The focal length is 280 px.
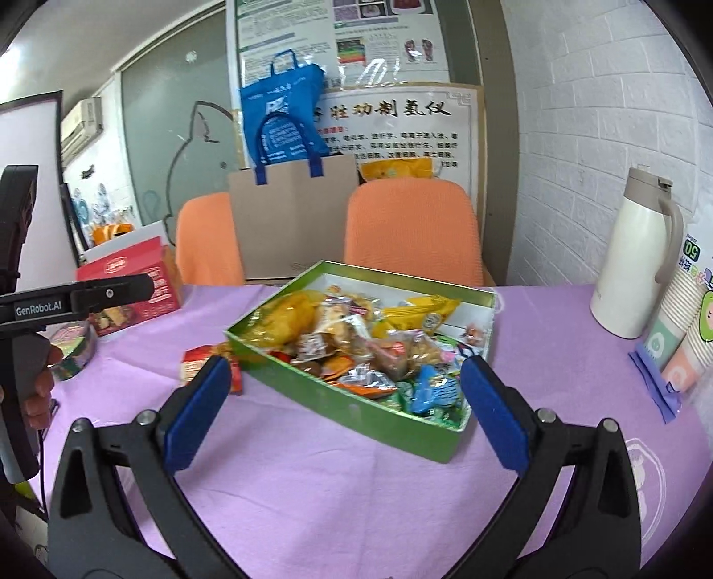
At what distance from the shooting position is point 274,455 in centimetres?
22.5

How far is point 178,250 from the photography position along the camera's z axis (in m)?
0.976

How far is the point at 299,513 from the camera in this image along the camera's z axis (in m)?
0.170

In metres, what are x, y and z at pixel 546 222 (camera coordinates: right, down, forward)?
(0.623, -0.179, 0.662)

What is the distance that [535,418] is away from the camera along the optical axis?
0.200 feet

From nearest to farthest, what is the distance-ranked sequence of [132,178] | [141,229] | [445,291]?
[445,291]
[141,229]
[132,178]

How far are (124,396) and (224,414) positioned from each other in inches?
7.37

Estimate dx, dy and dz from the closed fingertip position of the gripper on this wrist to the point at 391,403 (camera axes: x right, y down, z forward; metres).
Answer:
(0.043, 0.079, 0.106)

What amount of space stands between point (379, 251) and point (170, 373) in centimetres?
55.3

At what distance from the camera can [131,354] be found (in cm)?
36.2

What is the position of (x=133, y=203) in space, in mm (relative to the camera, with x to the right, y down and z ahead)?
(-1279, -467, 1257)

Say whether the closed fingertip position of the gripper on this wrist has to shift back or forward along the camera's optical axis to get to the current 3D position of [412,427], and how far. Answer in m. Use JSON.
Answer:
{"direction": "forward", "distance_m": 0.061}

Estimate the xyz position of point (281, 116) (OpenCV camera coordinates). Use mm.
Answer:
(-207, -539, 774)

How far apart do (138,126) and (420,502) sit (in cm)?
180.0

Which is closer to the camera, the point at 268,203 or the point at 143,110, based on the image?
the point at 268,203

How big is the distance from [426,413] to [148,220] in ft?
5.592

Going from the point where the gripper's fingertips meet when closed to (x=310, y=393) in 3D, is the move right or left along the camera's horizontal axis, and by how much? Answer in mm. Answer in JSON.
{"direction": "left", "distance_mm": 34}

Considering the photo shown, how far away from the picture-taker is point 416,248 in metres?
0.687

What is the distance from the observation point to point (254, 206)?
822 millimetres

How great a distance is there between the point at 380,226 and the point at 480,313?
1.359ft

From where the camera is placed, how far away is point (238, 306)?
476 millimetres

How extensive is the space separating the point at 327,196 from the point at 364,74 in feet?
1.629

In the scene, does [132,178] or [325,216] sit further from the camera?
[132,178]

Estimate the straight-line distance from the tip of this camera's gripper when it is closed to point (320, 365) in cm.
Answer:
16.6

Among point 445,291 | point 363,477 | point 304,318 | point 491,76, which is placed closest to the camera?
point 363,477

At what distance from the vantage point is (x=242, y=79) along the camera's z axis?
832mm

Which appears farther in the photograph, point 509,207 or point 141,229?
point 509,207
